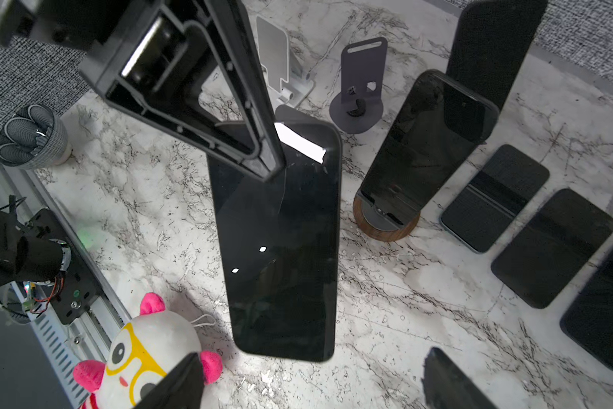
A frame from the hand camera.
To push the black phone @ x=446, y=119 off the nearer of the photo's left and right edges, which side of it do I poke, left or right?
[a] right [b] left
[b]
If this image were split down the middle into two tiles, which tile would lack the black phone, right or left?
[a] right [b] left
[b]
